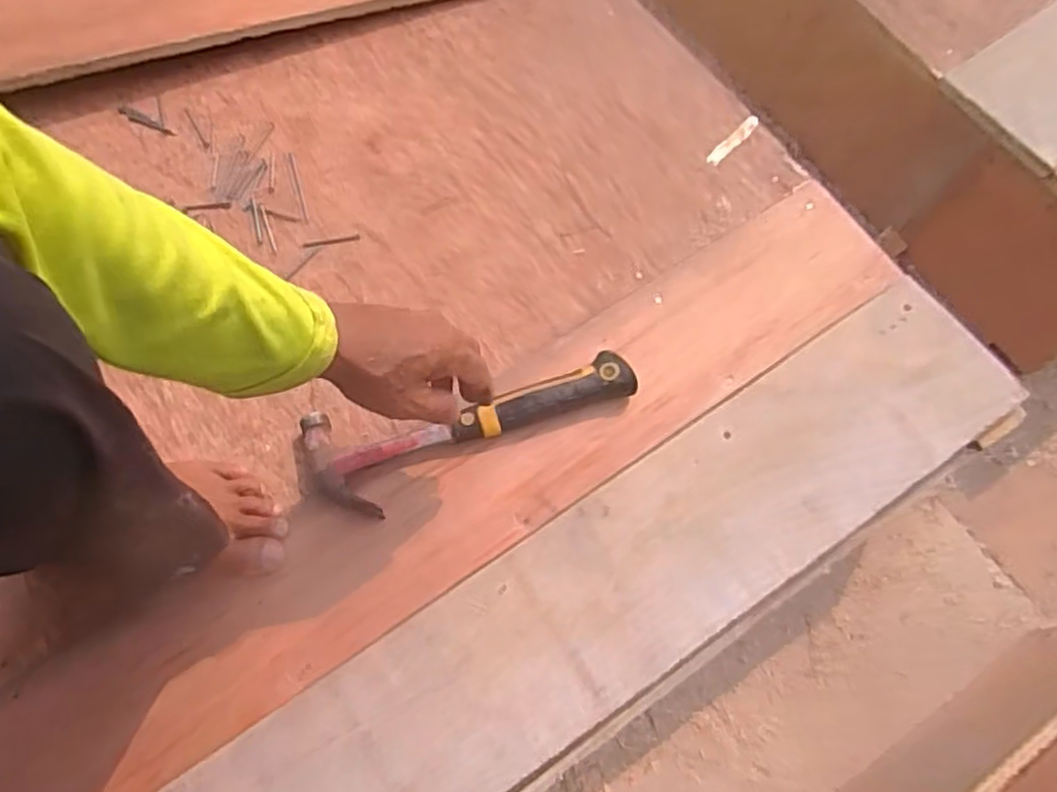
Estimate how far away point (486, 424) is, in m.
0.618
